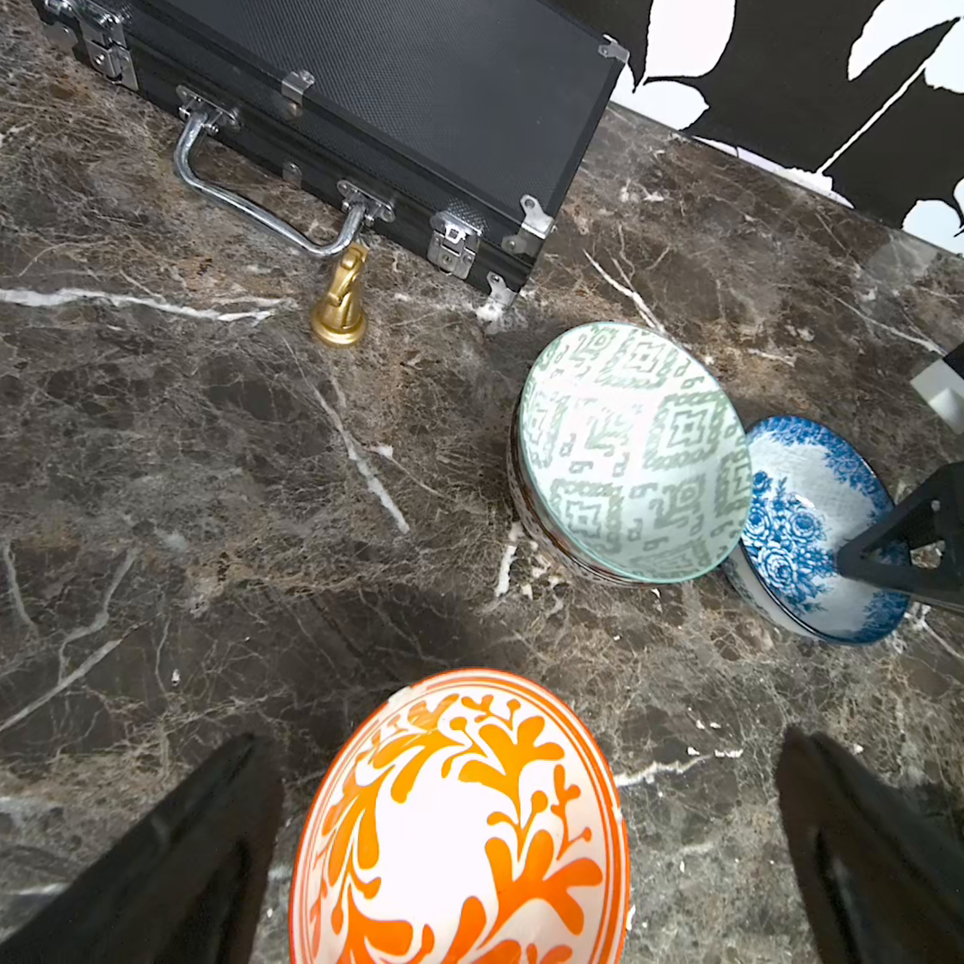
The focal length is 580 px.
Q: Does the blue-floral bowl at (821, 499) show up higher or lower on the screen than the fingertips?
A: The blue-floral bowl at (821, 499) is higher in the photo.
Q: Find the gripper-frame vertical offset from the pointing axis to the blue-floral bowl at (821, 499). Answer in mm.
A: The TCP, moving up or down in gripper coordinates to center on the blue-floral bowl at (821, 499), needs to go 100 mm down.
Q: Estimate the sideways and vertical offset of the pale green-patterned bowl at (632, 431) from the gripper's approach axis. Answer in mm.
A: To line the gripper up with the pale green-patterned bowl at (632, 431) in its own frame, it should move 56 mm right and 53 mm down.
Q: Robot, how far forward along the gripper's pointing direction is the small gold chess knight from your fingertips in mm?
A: 225 mm in the pointing direction.
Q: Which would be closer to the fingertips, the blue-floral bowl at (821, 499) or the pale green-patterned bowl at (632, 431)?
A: I'd say the pale green-patterned bowl.
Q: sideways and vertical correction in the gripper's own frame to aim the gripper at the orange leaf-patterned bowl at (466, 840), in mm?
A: To line the gripper up with the orange leaf-patterned bowl at (466, 840) in its own frame, it should move 24 mm left and 150 mm down.
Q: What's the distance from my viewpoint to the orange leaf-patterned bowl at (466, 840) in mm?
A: The camera is 229 mm from the orange leaf-patterned bowl at (466, 840).
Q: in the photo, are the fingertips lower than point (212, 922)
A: No.
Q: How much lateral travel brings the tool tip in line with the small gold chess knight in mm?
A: Around 95 mm left.
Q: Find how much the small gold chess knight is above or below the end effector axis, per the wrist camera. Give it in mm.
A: A correction of 5 mm up.
